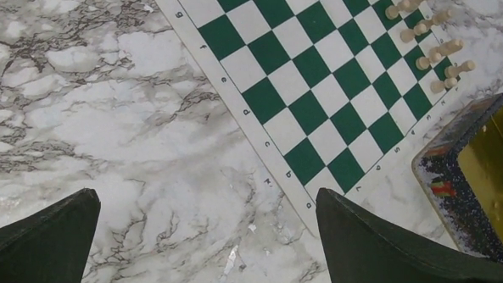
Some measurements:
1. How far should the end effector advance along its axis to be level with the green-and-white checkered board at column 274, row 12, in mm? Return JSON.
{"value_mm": 279}
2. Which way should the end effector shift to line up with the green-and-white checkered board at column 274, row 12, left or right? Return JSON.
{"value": "right"}
